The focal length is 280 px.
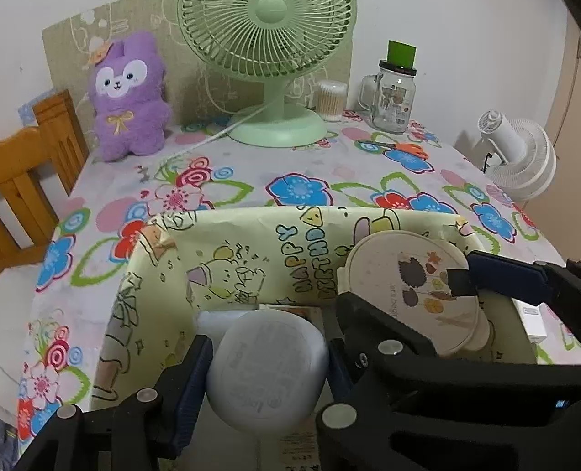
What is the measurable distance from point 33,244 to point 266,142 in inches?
23.89

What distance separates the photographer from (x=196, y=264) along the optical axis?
16.1cm

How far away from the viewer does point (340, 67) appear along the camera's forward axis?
0.521 meters

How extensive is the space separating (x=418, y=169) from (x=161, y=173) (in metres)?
0.382

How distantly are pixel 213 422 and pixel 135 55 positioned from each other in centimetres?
49.3

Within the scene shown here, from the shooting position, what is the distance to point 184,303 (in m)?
0.162

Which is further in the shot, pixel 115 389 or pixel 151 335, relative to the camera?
pixel 151 335

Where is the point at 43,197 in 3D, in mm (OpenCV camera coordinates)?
(-524, -104, 428)

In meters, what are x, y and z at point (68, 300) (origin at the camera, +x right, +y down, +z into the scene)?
(-0.210, 0.055, 0.200)

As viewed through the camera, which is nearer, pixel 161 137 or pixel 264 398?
pixel 264 398

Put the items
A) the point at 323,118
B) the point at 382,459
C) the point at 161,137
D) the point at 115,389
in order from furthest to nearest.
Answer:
the point at 323,118
the point at 161,137
the point at 115,389
the point at 382,459

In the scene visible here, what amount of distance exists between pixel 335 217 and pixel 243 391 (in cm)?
9.9

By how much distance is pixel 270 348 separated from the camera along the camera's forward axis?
0.322 ft

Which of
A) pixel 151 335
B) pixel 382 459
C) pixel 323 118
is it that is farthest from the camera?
pixel 323 118

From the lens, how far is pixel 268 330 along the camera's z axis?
0.103 meters

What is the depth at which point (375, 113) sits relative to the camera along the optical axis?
0.492 meters

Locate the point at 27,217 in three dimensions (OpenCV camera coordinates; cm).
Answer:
(-57.7, -6.6, 41.8)

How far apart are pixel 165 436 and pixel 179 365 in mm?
33

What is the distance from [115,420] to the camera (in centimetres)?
5.3

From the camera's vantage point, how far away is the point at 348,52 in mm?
501

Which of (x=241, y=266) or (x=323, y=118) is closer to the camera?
(x=241, y=266)

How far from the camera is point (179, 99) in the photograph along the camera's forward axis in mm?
458

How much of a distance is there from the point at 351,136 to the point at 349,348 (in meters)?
0.445
